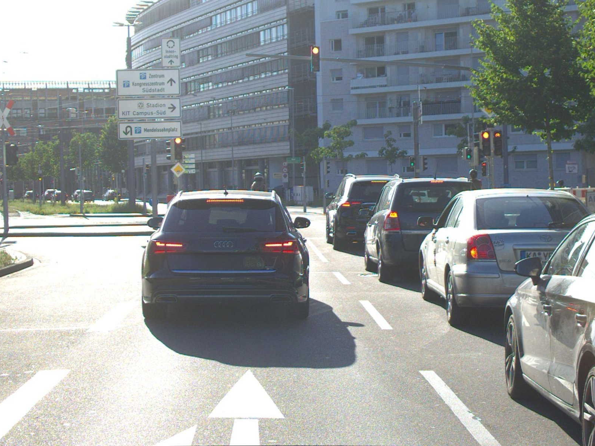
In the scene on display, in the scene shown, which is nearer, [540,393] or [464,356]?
[540,393]

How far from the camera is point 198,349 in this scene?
11481mm

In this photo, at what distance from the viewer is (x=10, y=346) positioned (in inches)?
464

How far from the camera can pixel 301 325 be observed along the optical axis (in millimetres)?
13343

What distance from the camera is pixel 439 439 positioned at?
7.66 metres

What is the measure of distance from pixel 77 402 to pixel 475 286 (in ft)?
18.2

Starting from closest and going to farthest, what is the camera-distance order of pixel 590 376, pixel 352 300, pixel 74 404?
pixel 590 376 < pixel 74 404 < pixel 352 300

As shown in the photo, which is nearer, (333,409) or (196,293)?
(333,409)

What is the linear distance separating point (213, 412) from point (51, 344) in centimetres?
396

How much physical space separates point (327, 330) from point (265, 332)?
68cm

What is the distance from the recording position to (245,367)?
1054 centimetres

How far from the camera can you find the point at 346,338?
40.7 ft

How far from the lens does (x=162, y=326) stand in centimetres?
1321

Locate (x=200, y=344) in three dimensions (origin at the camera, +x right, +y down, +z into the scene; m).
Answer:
(-0.91, 1.13, 11.93)

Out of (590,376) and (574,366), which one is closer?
(590,376)

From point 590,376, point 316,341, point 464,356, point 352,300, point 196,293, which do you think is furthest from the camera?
point 352,300

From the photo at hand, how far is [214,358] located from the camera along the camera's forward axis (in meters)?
10.9

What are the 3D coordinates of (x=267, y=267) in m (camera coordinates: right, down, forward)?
(-0.31, 0.46, 13.11)

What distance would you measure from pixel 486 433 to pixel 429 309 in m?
7.17

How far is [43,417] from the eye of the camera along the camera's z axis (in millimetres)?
8205

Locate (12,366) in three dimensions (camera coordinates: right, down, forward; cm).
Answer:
(-234, 117, 1042)

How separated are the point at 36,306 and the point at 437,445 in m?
9.19

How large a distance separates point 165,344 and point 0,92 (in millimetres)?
32684
